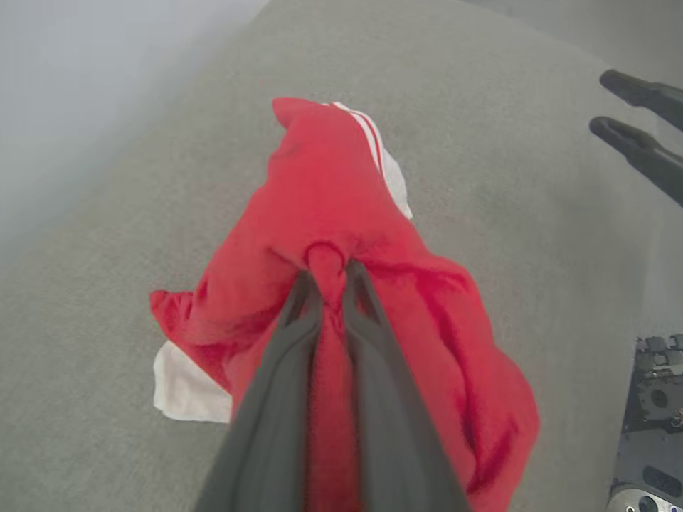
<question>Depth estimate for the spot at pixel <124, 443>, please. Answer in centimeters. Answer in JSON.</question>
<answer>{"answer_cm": 23.6}</answer>
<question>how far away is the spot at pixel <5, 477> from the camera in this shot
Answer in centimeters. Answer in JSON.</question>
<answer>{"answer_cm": 22.5}</answer>
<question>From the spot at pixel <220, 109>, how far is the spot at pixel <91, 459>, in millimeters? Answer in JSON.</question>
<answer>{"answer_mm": 328}</answer>
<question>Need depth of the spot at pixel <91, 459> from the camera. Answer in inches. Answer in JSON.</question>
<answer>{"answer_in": 9.1}</answer>
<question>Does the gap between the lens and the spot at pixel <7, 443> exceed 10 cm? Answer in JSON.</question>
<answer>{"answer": true}</answer>
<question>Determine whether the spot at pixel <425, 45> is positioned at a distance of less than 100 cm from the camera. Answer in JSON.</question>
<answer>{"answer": true}</answer>
